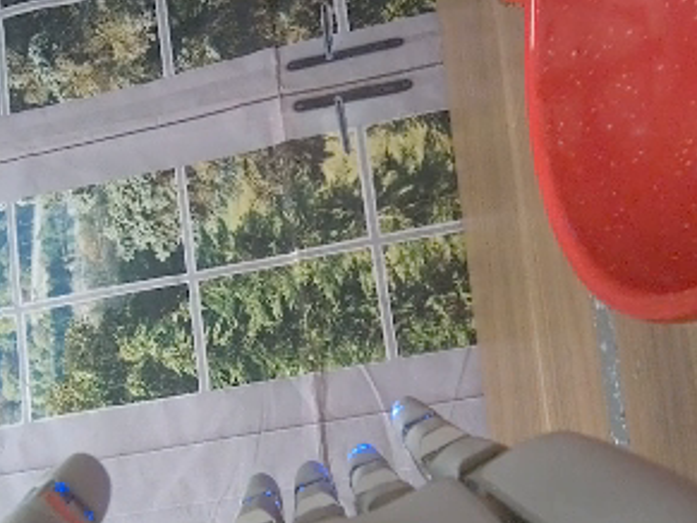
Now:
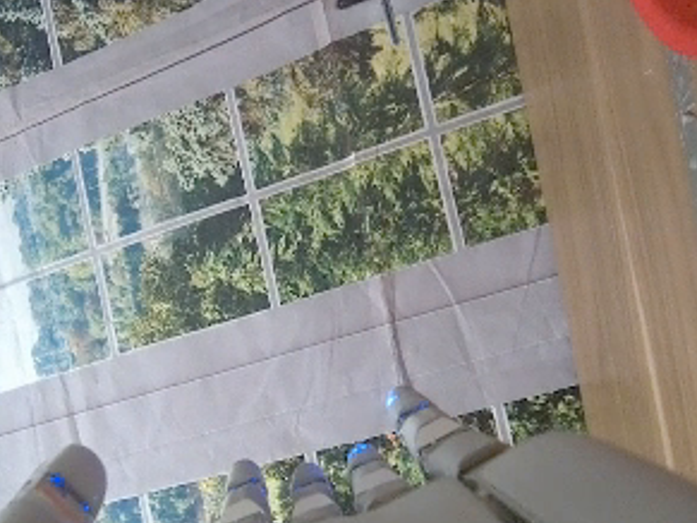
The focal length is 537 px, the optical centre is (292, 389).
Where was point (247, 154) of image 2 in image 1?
[192, 234]
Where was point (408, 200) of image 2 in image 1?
[346, 303]
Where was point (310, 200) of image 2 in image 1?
[250, 288]
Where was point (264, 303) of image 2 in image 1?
[193, 386]
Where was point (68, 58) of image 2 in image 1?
[16, 109]
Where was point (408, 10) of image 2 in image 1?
[361, 124]
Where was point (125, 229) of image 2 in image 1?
[55, 290]
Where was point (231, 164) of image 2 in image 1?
[173, 240]
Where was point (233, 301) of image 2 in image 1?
[161, 379]
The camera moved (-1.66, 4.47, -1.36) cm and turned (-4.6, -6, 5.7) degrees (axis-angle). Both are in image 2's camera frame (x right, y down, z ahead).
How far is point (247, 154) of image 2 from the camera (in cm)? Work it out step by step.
Same point in image 1: (192, 234)
Lens distortion: small, but non-square pixels can throw off triangulation
Depth by eye: about 58.1 cm
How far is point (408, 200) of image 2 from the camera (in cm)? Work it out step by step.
Same point in image 1: (346, 303)
Lens distortion: small, but non-square pixels can throw off triangulation
Depth by eye: about 54.6 cm
